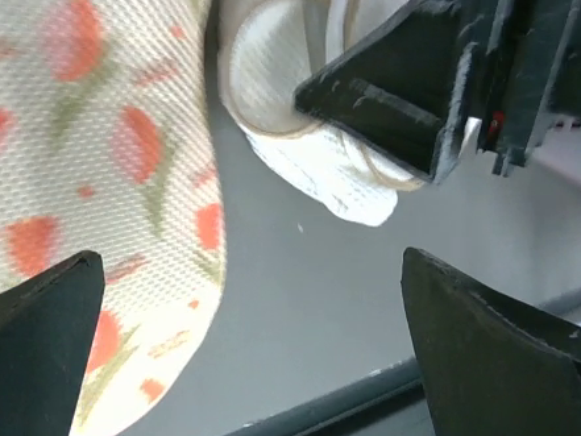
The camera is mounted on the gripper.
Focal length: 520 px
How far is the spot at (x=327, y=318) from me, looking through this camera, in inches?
13.5 in
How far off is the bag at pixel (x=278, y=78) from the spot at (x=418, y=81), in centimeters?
6.9 cm
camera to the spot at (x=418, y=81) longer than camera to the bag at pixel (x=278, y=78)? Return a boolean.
false
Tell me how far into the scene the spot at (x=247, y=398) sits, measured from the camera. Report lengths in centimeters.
32.2 cm
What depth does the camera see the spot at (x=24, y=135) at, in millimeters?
165 mm
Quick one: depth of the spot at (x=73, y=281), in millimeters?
122 mm
